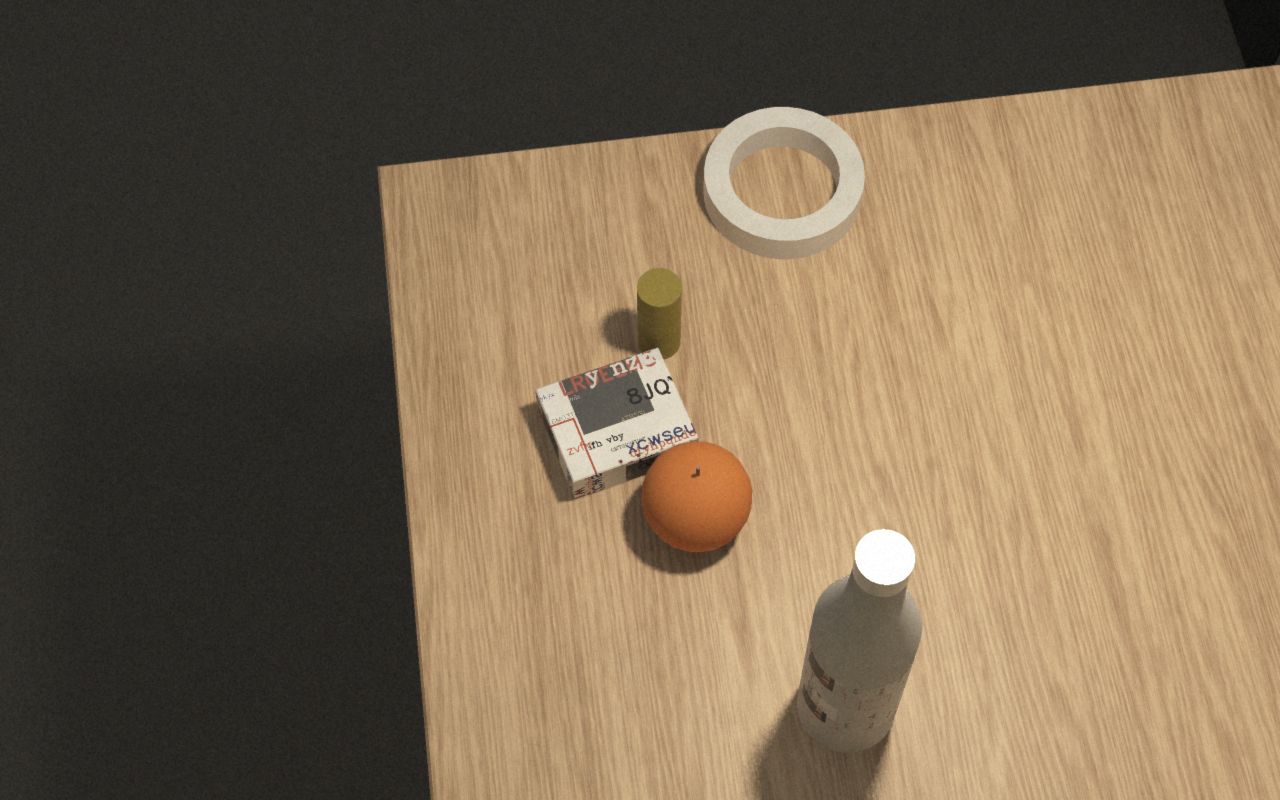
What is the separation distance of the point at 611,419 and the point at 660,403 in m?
0.03

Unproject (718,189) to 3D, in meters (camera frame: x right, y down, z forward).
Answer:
(0.054, -0.144, 1.351)

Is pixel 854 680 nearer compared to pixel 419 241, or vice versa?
pixel 854 680

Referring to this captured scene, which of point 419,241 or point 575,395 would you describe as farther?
point 419,241

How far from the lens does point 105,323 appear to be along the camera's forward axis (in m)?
2.29

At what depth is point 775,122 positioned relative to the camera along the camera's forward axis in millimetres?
1377

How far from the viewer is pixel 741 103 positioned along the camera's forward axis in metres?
2.43

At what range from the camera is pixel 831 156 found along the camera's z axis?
1.37 metres

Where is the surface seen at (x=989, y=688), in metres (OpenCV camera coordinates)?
(0.214, 0.176, 1.211)

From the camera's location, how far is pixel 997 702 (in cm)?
120.7

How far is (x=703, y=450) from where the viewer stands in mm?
1221

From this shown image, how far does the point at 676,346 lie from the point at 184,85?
1327 millimetres

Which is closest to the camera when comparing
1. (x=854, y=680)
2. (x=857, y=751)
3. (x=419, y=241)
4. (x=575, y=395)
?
(x=854, y=680)

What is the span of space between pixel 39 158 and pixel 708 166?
1.30 m

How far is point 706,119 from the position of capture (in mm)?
2420

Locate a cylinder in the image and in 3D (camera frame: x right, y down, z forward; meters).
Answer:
(659, 311), at (0.012, -0.056, 1.261)

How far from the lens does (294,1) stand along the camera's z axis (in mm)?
2508

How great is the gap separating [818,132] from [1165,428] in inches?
12.20
